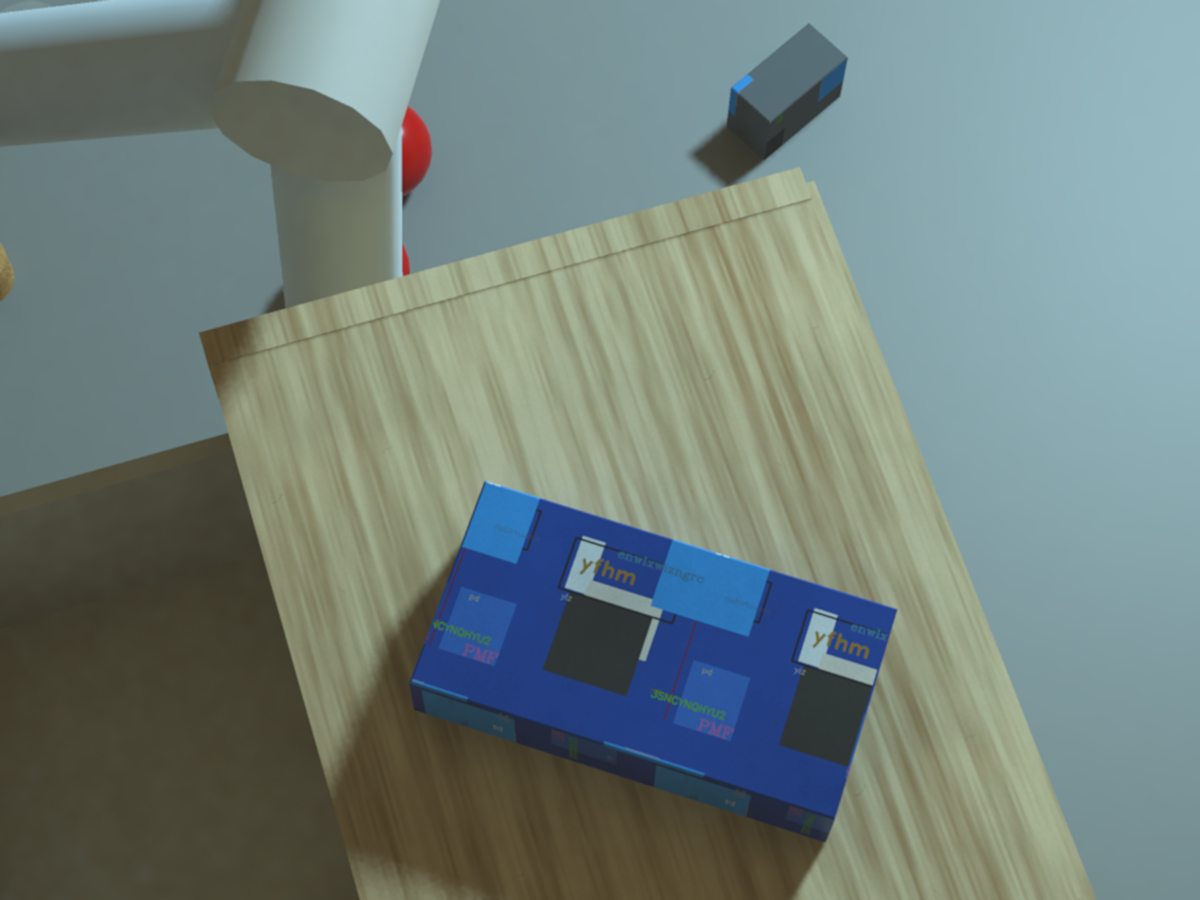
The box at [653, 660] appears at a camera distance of 87.7 cm.
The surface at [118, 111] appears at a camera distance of 96.3 cm.
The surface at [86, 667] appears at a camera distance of 107.4 cm.
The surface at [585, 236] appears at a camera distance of 97.6 cm.
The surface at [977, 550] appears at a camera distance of 163.4 cm.
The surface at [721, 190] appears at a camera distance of 98.5 cm.
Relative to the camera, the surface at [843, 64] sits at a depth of 171.7 cm.
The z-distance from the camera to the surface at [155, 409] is 166.5 cm.
